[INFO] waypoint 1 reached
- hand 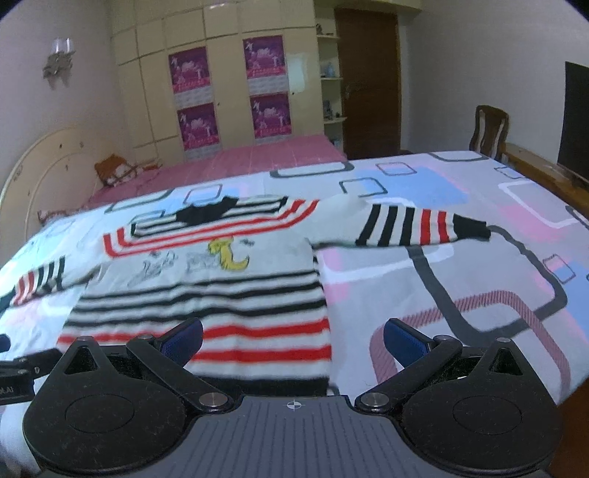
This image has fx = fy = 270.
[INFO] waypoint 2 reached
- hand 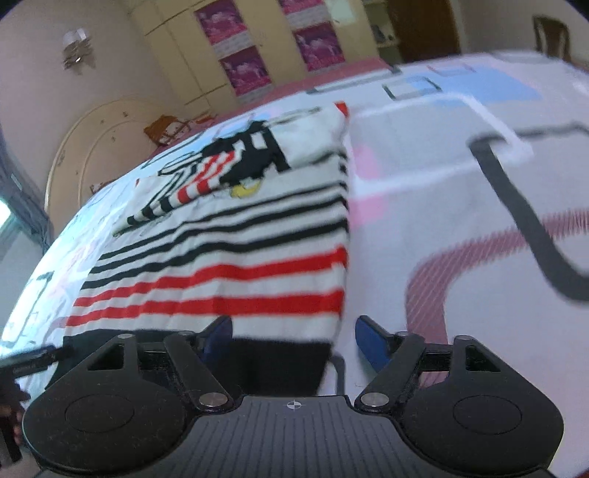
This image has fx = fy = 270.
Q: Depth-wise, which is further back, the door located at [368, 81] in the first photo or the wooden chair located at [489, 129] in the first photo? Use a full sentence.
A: As for the door located at [368, 81] in the first photo and the wooden chair located at [489, 129] in the first photo, the farther away is the door.
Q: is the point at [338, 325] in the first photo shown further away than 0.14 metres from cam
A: yes
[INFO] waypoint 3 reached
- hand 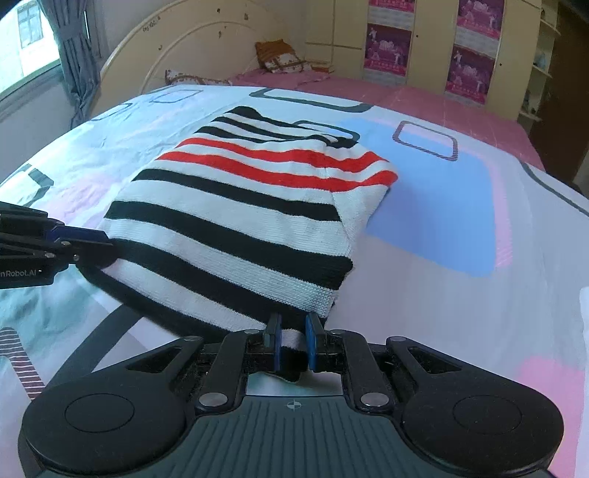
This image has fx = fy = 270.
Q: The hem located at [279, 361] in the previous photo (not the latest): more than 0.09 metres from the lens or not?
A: yes
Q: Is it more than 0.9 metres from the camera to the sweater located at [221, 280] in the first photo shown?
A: no
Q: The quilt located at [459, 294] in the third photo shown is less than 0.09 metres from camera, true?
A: no
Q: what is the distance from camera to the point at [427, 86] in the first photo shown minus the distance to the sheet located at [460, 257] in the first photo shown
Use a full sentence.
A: From the camera, the point at [427, 86] in the first photo shown is more distant than the sheet located at [460, 257] in the first photo shown by 1.99 metres.
